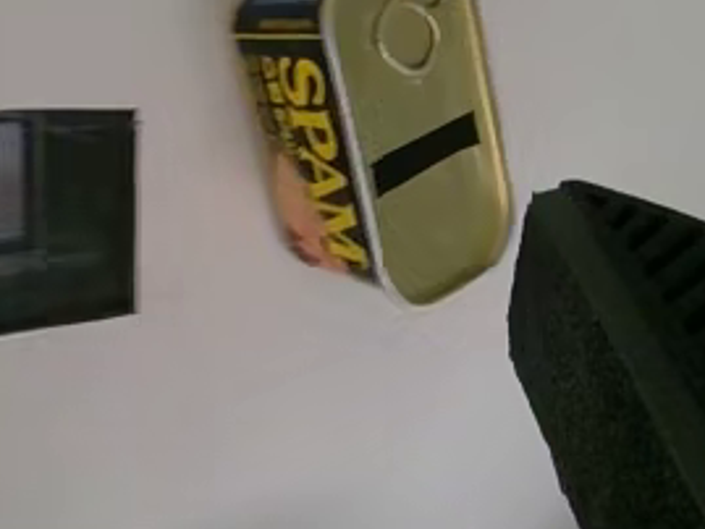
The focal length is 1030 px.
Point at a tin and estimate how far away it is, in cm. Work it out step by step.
Position in the image: (362, 56)
Endpoints: (268, 153), (494, 103)
Apparent size = √((494 - 268)² + (153 - 103)²) = 231 px
True size ≈ 6.5 cm
Depth = focal length × true size / apparent size = 1030 × 6.5 / 231 = 29.0 cm
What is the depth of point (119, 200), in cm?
28.7
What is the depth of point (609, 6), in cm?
37.9
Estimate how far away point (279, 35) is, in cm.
27.7
